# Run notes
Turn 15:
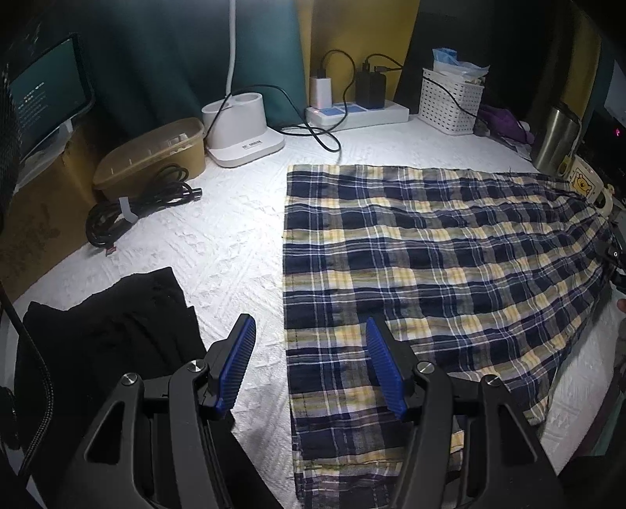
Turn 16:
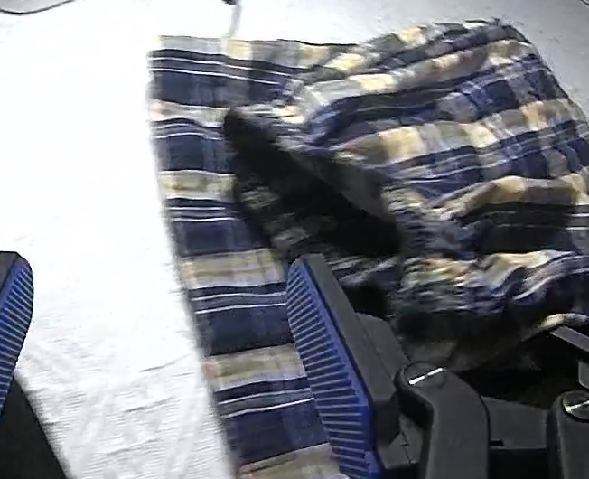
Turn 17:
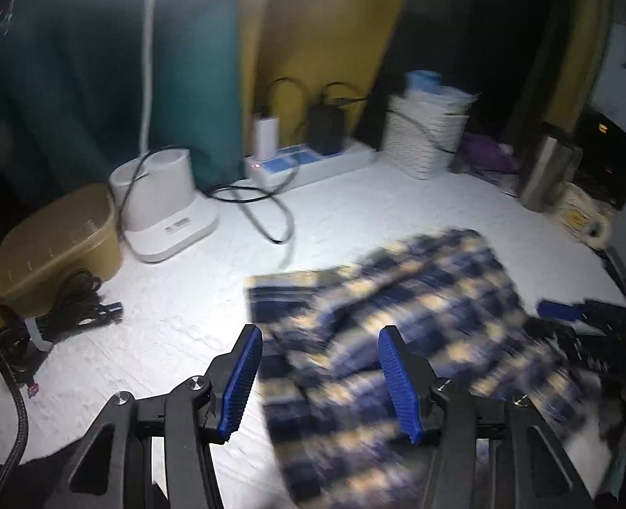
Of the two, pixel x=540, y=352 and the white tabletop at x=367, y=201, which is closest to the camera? Pixel x=540, y=352
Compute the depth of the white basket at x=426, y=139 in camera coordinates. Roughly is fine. 0.35 metres
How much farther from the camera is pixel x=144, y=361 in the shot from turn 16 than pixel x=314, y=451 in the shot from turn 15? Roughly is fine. 0.09 metres
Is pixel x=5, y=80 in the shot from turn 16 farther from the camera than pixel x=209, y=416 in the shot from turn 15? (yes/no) Yes
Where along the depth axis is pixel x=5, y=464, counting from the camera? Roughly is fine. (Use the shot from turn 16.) 0.14 metres
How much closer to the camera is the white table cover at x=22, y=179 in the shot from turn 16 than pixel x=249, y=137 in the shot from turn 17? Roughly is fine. 0.10 metres
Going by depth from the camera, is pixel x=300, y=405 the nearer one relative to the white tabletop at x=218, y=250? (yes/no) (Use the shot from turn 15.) Yes
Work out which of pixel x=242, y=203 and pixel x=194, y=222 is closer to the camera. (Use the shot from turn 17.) Pixel x=194, y=222
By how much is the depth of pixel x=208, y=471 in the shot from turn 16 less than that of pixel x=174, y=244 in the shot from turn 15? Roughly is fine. 0.03 metres
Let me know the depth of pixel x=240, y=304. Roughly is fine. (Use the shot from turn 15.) 0.17 metres
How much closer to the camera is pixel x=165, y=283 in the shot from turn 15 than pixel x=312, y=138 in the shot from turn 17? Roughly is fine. 0.18 metres
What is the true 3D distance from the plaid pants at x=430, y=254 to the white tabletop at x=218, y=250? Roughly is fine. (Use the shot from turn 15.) 0.18 metres
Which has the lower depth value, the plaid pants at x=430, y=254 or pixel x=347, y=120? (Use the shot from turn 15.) The plaid pants at x=430, y=254
